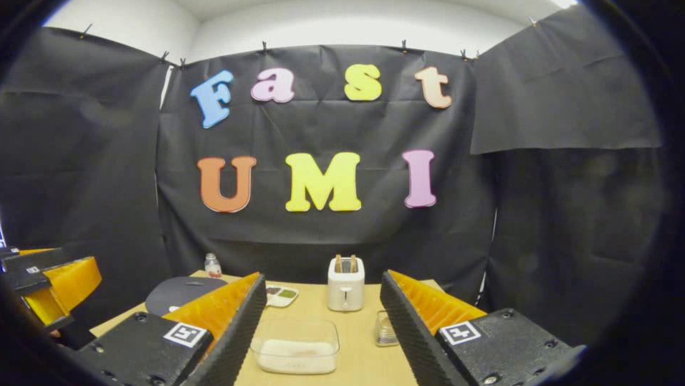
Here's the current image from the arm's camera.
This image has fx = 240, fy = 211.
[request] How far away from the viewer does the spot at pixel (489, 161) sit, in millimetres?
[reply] 1122
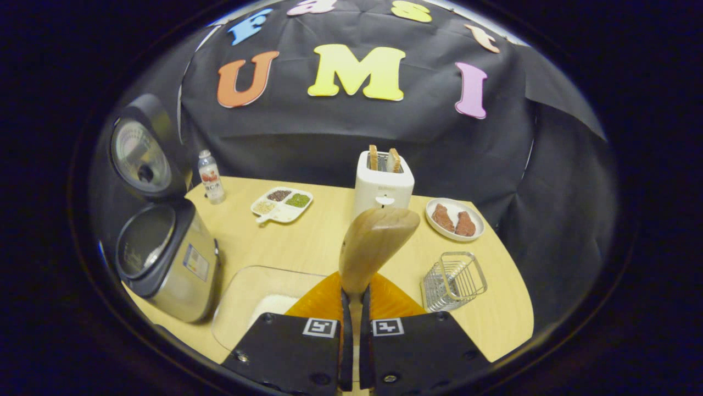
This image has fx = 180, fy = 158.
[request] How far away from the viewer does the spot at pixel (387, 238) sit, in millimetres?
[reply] 81
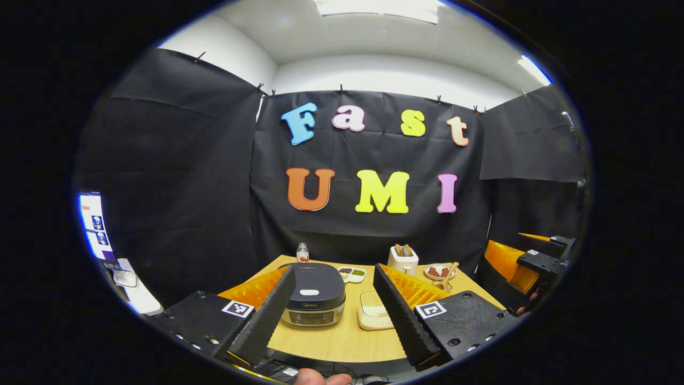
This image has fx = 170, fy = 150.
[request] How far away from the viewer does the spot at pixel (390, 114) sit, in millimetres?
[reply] 1045
